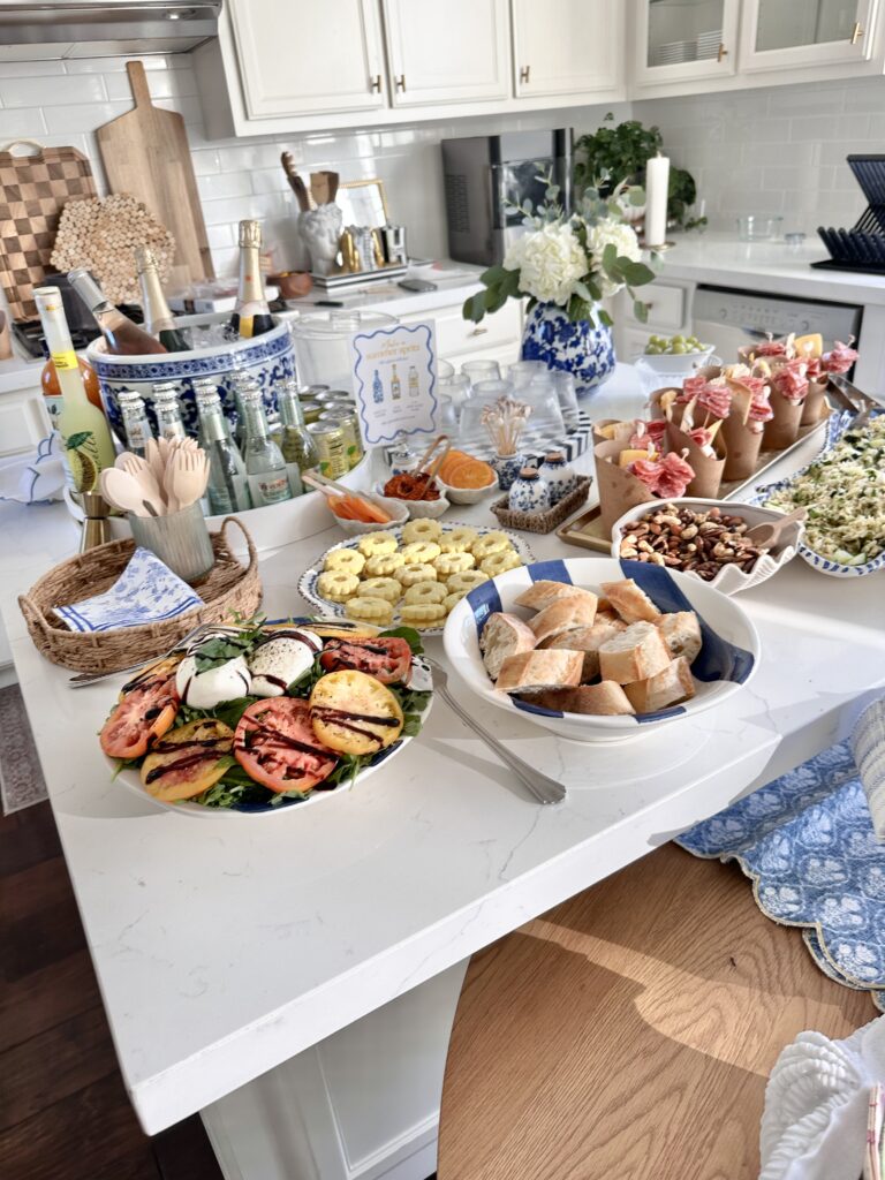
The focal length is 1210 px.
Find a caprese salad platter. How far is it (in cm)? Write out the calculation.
Pixel: (267, 716)
Edge pixels: (105, 753), (431, 678)
Size in pixels = √((431 - 105)² + (753 - 678)²) = 335 px
Real size ≈ 34.5 cm
Depth = focal length · real size / size in pixels = 1210 · 34.5 / 335 = 124.6 cm
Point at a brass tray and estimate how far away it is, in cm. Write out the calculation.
Pixel: (598, 537)
Edge pixels: (560, 539), (832, 411)
Size in pixels = √((832 - 560)² + (539 - 411)²) = 301 px
Real size ≈ 42.9 cm
Depth = focal length · real size / size in pixels = 1210 · 42.9 / 301 = 172.5 cm
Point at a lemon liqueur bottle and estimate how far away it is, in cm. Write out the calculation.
Pixel: (75, 400)
Edge pixels: (46, 287), (96, 488)
Size in pixels = √((96 - 46)² + (488 - 287)²) = 207 px
Real size ≈ 31.0 cm
Depth = focal length · real size / size in pixels = 1210 · 31.0 / 207 = 181.2 cm
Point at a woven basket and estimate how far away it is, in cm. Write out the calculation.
Pixel: (146, 635)
Edge pixels: (29, 628), (257, 579)
Size in pixels = √((257 - 29)² + (628 - 579)²) = 233 px
Real size ≈ 29.4 cm
Depth = focal length · real size / size in pixels = 1210 · 29.4 / 233 = 152.7 cm
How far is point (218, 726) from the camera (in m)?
1.243
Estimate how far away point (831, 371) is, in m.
2.003
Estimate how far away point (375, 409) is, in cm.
195.9
